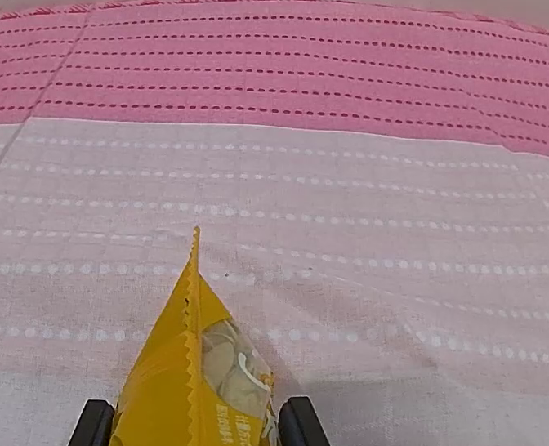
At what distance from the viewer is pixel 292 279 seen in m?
0.15

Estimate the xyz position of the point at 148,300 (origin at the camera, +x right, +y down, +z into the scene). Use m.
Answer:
(-0.035, 0.022, 0.137)

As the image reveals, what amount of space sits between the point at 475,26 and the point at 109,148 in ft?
0.84

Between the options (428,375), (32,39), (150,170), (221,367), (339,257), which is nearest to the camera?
(221,367)

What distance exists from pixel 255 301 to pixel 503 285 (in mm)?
85

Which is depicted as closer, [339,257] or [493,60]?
[339,257]

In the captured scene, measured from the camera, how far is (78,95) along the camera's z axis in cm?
21.2

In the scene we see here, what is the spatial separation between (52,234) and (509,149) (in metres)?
0.20

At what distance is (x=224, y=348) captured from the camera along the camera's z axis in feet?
0.30

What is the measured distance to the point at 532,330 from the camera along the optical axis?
0.476 ft

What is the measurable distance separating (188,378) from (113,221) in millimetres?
91

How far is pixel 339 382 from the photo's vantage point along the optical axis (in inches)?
4.91

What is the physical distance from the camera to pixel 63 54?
24.2 centimetres

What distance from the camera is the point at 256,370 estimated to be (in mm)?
97

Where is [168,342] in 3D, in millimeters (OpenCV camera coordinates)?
(-18, 21, 84)

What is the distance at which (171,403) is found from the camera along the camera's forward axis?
0.08 m

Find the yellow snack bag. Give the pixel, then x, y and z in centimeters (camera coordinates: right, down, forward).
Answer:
[192, 443], at (-1.2, 3.4, 7.2)

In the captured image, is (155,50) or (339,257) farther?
(155,50)
